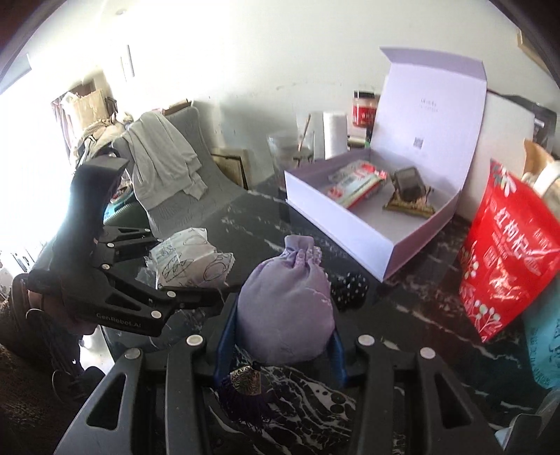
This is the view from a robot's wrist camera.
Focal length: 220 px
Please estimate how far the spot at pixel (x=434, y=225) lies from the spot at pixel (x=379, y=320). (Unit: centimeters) approx 15.8cm
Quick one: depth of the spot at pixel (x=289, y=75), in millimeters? Close to 585mm.
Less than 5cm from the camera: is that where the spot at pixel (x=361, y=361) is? No.
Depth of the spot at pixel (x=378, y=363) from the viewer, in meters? Depth: 0.060m.
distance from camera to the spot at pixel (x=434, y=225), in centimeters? Depth: 24.1cm.
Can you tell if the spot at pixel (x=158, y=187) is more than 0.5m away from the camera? Yes.
